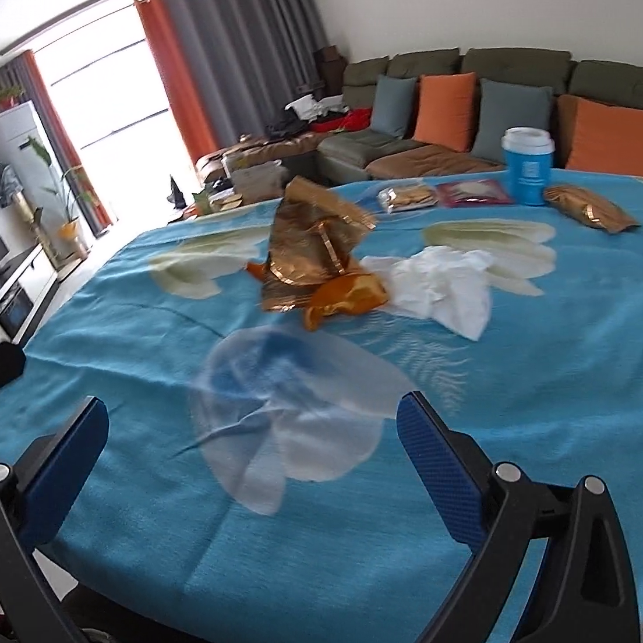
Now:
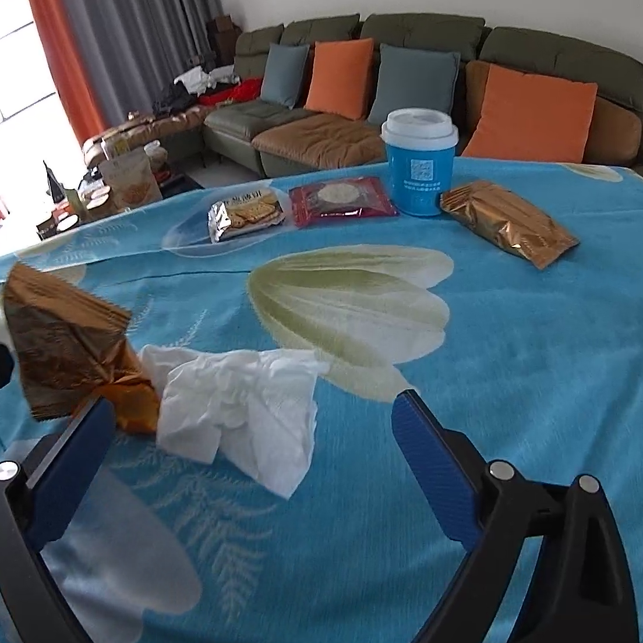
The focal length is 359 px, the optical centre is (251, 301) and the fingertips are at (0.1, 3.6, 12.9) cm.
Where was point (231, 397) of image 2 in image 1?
[438, 278]
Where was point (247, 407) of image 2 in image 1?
[449, 284]
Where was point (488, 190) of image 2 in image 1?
[575, 188]
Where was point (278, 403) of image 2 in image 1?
[470, 280]
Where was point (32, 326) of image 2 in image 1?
[291, 227]
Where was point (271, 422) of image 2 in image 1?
[466, 291]
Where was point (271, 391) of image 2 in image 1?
[465, 273]
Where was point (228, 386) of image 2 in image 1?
[436, 270]
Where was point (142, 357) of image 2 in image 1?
[363, 263]
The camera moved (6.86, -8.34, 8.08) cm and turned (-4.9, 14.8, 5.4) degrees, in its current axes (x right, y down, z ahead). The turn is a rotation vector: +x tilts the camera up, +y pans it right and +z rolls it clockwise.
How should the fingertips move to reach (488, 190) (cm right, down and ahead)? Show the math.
Same point in image 1: (575, 188)
Lens distortion: too large to triangulate
Depth ≈ 23.1 cm
Right of the camera ≈ 19.1 cm
Down from the camera ≈ -8.9 cm
Offset = (right, down, depth) - fingertips = (19.1, -8.9, 23.1) - (0.1, 3.6, 12.9) = (19.0, -12.5, 10.2) cm
Would the fingertips close on that exact spot? no
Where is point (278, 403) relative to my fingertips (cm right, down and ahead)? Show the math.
Same point in image 1: (470, 280)
Lens distortion: too large to triangulate
Depth ≈ 13.3 cm
Right of the camera ≈ 1.1 cm
Down from the camera ≈ 3.9 cm
Offset = (right, down, depth) - fingertips = (1.1, 3.9, 13.3) - (0.1, 3.6, 12.9) = (1.0, 0.3, 0.4) cm
Would the fingertips close on that exact spot? yes
